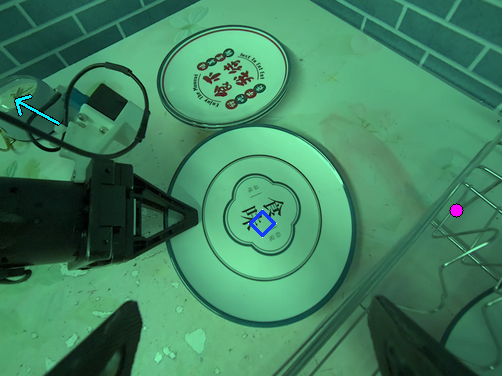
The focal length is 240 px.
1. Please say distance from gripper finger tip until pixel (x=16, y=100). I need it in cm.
43.8 cm
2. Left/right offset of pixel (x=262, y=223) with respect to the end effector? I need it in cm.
1.6 cm right
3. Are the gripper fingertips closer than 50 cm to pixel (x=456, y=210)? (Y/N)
Y
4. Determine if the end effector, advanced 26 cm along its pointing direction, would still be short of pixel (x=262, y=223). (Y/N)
N
